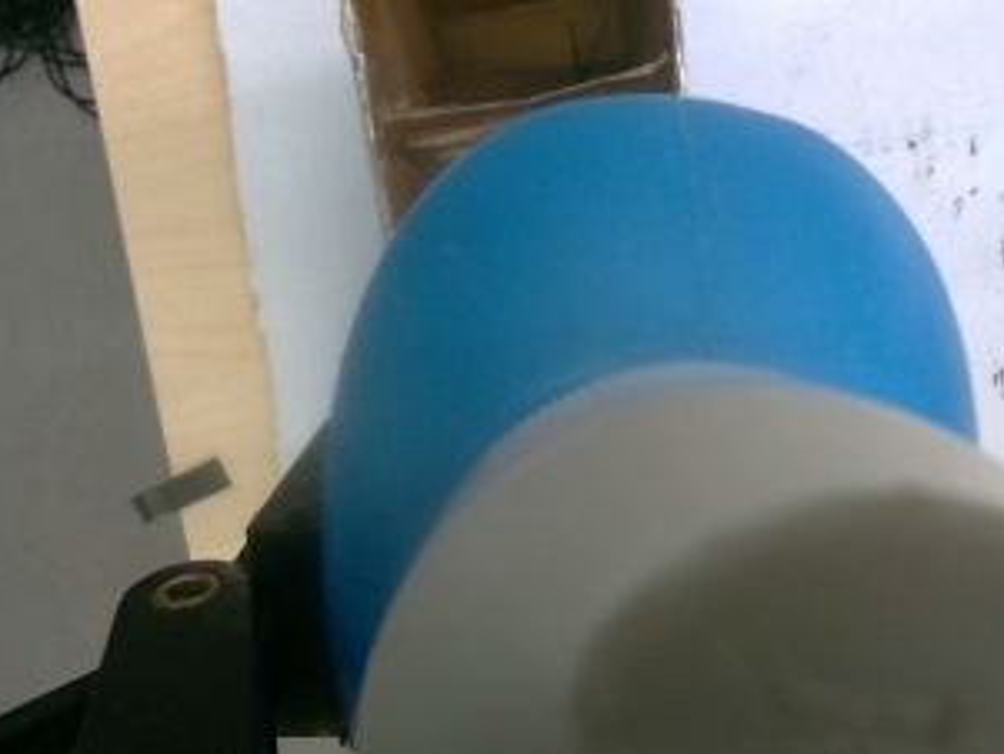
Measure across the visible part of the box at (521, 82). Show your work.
Real span: about 10.6 cm
Edge pixels: (366, 115), (679, 49)
Span in pixels = sqrt((679 - 366)^2 + (115 - 49)^2) = 320 px
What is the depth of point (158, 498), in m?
0.48
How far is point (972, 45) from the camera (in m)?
0.37
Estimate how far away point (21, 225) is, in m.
1.14
